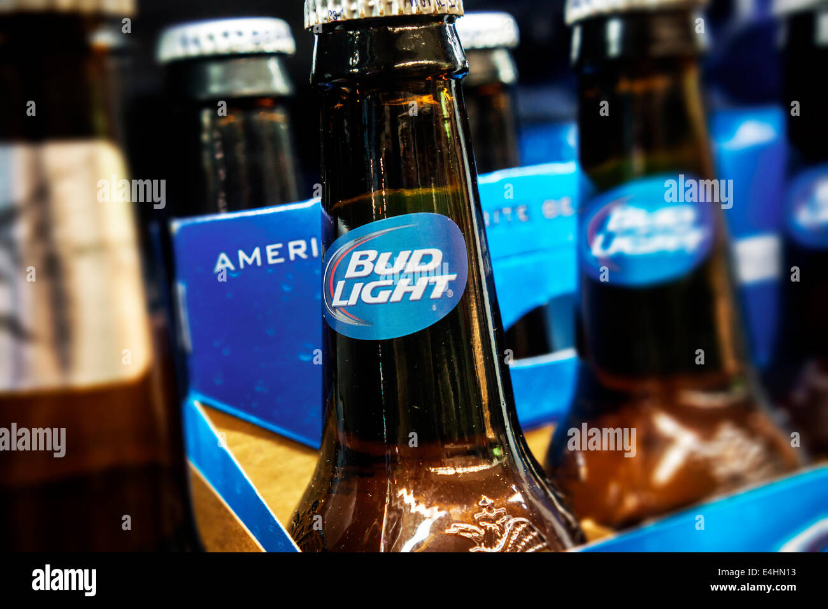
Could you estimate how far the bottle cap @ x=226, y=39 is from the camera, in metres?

0.274 metres

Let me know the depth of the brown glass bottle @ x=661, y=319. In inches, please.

11.0 inches

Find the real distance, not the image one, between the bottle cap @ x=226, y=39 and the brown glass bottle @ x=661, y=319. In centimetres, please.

11.0 centimetres

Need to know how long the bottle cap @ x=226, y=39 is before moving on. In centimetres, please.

2.8 centimetres

